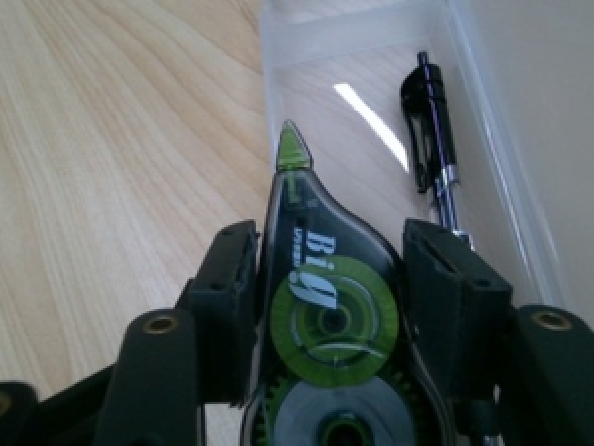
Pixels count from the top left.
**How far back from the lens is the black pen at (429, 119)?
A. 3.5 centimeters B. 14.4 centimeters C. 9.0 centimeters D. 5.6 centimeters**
B

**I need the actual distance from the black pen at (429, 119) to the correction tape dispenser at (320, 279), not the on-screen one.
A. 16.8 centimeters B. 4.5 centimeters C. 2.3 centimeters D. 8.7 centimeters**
D

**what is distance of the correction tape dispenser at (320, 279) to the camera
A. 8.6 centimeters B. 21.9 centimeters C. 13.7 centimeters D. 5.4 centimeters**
A

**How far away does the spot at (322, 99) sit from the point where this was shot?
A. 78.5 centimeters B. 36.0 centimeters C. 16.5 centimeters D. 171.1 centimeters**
C

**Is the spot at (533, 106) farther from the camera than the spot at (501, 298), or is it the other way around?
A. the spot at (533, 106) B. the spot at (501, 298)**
A

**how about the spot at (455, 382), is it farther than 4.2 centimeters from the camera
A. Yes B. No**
A

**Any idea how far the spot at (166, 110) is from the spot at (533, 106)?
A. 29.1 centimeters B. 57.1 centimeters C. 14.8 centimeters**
C

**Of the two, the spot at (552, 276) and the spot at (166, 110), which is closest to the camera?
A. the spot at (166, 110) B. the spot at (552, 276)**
B

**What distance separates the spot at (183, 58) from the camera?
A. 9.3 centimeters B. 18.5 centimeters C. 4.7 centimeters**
B

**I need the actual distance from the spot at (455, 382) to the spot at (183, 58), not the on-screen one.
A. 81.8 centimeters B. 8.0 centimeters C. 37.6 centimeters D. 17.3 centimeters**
D

